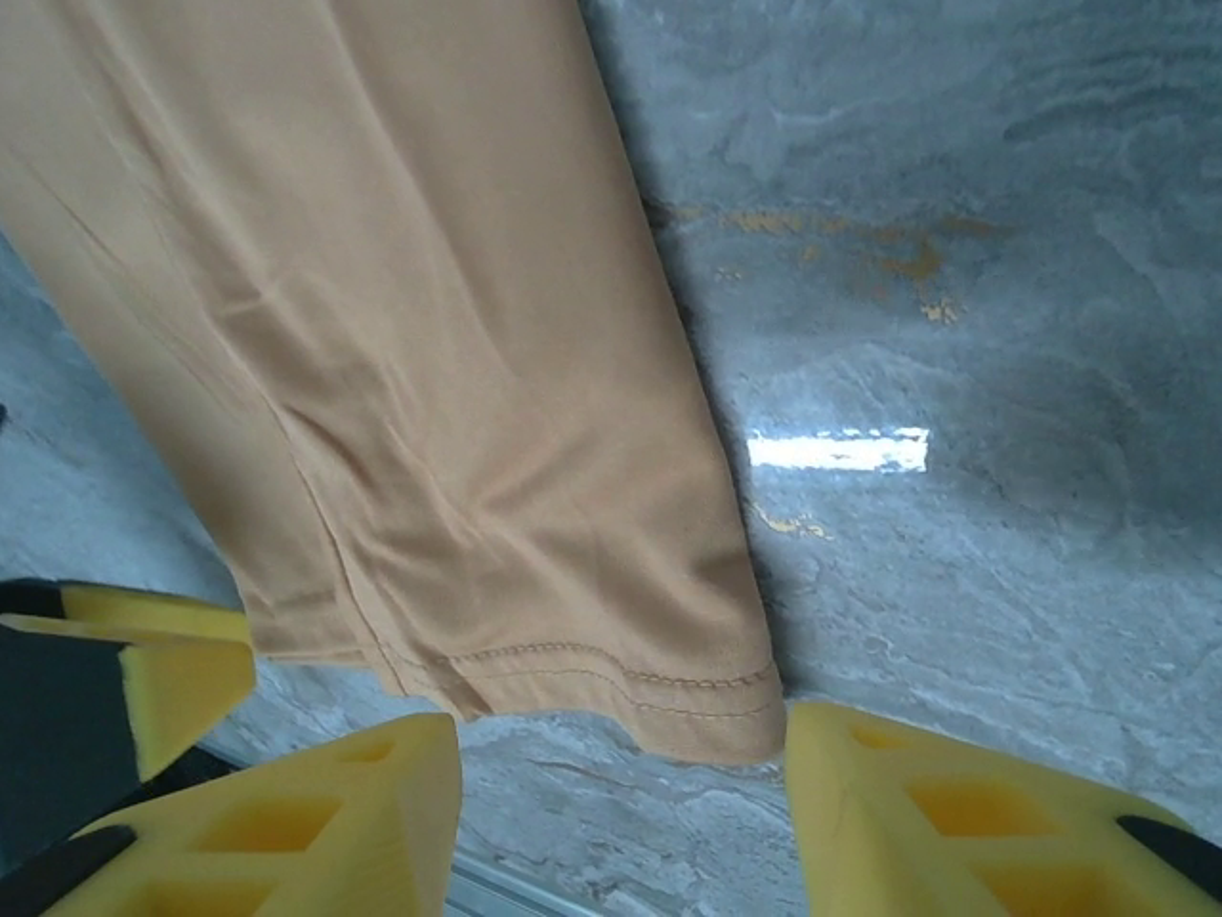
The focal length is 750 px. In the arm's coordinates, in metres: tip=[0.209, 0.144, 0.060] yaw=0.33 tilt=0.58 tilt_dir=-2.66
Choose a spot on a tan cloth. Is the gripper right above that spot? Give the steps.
Tan cloth: at (340, 234)
Where the gripper would land: (777, 536)
Gap right in the image ≈ -0.097 m
Gap up in the image ≈ 0.043 m
Image right, in the arm's axes = (cos(yaw), sin(yaw)) = (cos(0.33), sin(0.33)) = (0.946, 0.324)
Image up, in the arm's axes = (-sin(yaw), cos(yaw)) = (-0.324, 0.946)
Move = gap right · image right + gap up · image up = -0.097 · (0.946, 0.324) + 0.043 · (-0.324, 0.946) = (-0.106, 0.009) m
New position = tip + move = (0.209, 0.144) + (-0.106, 0.009) = (0.103, 0.153) m
Length of the move = √((-0.106)² + 0.009²) = 0.106 m
Lined up (within 0.02 m)? 0.106 ≥ 0.02, so no
